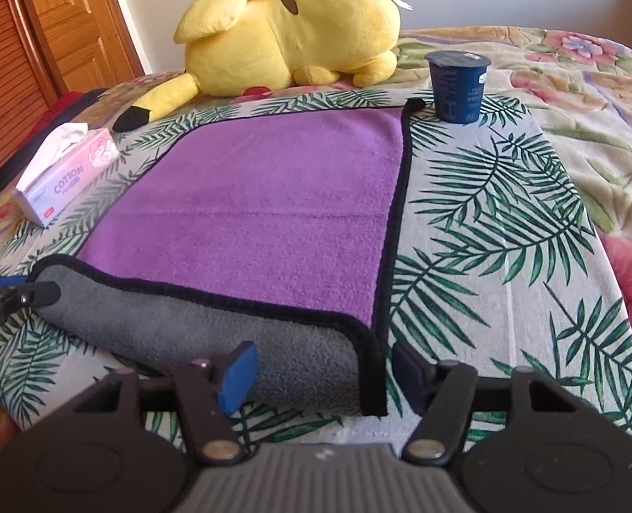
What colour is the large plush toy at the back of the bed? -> The large plush toy is yellow.
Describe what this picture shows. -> A robot gripper faces a purple and grey towel with black edging, partly folded over on a leaf-patterned cloth, with a tissue box, a cup and a plush toy around it.
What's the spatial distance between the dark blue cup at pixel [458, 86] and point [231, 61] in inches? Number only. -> 14.1
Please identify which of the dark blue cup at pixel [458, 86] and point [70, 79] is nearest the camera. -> dark blue cup at pixel [458, 86]
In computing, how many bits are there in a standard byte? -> A standard byte has eight bits.
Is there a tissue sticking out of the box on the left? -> Yes, a white tissue is sticking out of the box.
